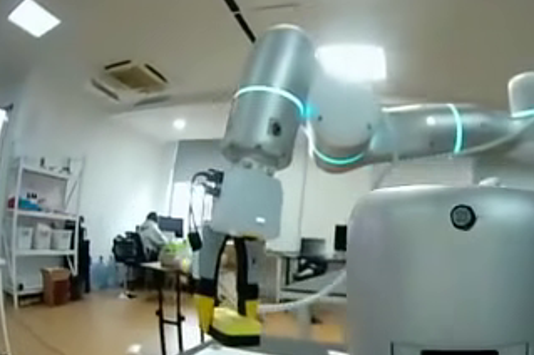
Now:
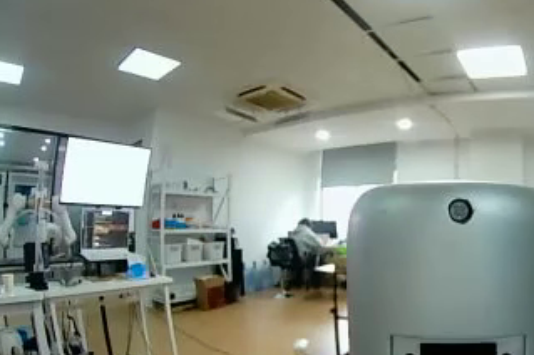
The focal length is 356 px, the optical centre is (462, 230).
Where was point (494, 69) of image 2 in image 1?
[353, 70]
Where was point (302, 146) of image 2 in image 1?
[159, 134]
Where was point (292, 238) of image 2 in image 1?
[138, 233]
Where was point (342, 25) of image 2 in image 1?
[213, 4]
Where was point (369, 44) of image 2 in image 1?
[234, 27]
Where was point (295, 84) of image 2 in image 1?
[159, 63]
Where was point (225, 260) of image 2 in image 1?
[71, 251]
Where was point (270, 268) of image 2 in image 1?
[115, 265]
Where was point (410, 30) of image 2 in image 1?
[276, 17]
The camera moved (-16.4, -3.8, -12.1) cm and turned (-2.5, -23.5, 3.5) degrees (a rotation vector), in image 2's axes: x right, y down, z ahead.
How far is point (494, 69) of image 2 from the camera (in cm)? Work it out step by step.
Same point in image 1: (353, 70)
Lens distortion: too large to triangulate
Depth by eye ≈ 330.8 cm
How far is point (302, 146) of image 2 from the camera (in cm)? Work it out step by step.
Same point in image 1: (159, 134)
Lens distortion: too large to triangulate
Depth by eye ≈ 537.3 cm
